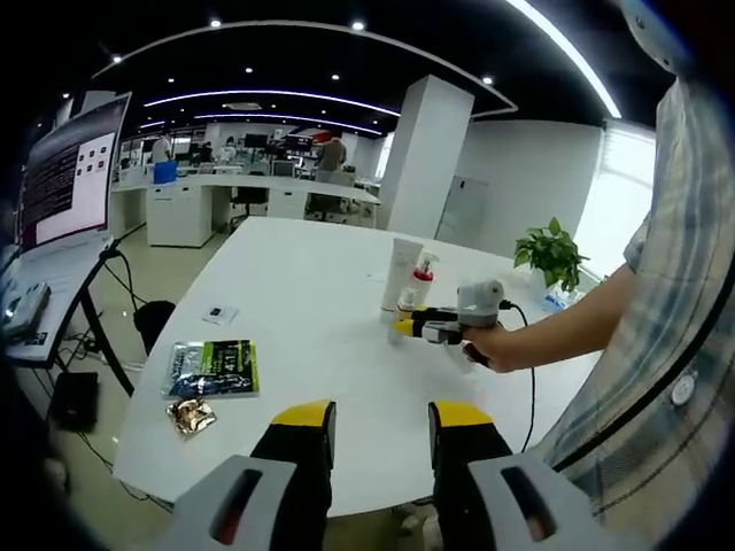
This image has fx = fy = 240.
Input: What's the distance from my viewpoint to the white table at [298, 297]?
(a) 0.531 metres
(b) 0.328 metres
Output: a
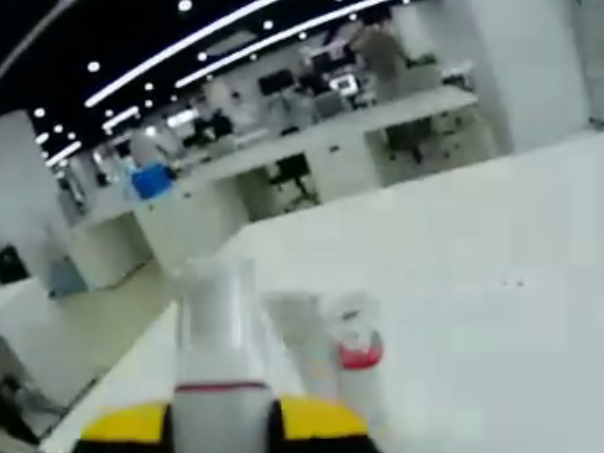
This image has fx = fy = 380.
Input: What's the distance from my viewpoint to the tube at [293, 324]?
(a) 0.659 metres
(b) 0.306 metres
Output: b
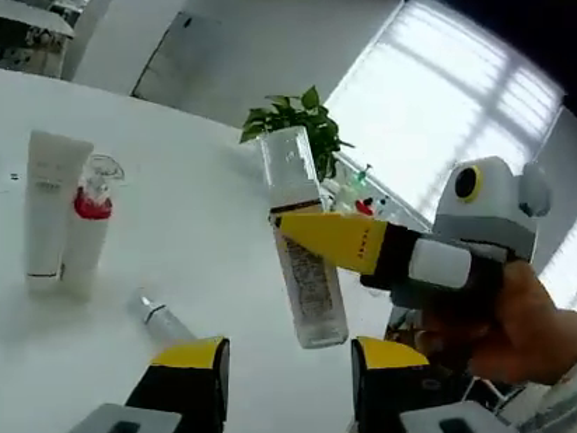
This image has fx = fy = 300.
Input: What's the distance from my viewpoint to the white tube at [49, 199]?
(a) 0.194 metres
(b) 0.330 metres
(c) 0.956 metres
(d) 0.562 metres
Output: a
